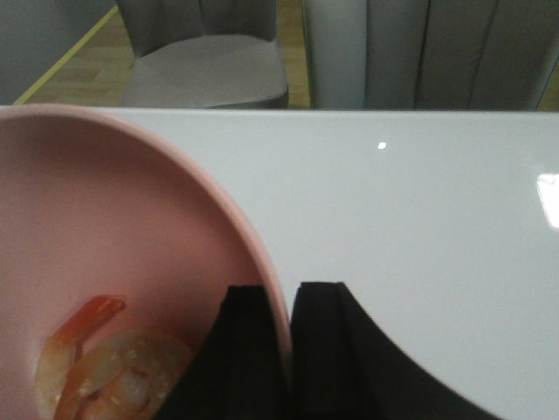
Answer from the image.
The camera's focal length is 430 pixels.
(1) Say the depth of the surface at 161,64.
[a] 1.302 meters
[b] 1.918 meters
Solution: [a]
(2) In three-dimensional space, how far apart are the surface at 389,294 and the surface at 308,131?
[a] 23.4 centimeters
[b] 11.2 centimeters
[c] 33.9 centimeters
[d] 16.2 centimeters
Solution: [a]
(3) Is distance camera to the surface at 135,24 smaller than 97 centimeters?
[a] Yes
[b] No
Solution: [b]
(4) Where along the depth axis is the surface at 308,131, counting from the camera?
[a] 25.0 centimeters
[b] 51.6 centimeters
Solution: [b]
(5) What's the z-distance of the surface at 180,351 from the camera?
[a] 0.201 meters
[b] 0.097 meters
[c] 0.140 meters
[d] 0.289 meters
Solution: [c]
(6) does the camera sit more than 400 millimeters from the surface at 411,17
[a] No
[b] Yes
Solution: [b]
